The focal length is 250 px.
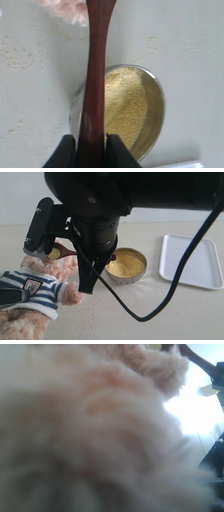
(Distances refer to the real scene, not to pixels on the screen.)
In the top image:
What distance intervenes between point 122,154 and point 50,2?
0.389ft

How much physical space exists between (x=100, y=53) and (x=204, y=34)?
1.416ft

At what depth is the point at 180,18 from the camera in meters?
0.451

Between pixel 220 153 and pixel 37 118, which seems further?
pixel 220 153

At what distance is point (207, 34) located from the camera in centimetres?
50.2

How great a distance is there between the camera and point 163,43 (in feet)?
1.417

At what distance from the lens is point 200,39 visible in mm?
492

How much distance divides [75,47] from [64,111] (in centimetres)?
8.8

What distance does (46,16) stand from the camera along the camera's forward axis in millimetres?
308

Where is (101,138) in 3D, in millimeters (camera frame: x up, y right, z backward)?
(-22, -4, -105)

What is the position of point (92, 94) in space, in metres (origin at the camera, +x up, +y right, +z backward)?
(-0.004, -0.008, -0.107)

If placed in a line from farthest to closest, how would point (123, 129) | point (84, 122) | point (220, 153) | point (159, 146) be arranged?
point (220, 153), point (159, 146), point (123, 129), point (84, 122)

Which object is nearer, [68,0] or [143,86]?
[68,0]

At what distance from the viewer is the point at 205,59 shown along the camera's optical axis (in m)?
0.511

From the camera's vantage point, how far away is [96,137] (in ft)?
0.340

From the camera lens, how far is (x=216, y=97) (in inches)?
21.73

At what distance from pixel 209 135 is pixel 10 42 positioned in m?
0.449

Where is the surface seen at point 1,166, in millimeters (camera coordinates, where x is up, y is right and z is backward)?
(-101, -134, -304)

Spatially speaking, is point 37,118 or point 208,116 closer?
point 37,118

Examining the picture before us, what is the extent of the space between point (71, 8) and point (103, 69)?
0.092 meters

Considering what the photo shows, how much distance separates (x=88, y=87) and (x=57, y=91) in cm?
23.2

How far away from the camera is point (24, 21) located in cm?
29.4

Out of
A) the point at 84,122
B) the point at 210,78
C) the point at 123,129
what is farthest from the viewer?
the point at 210,78
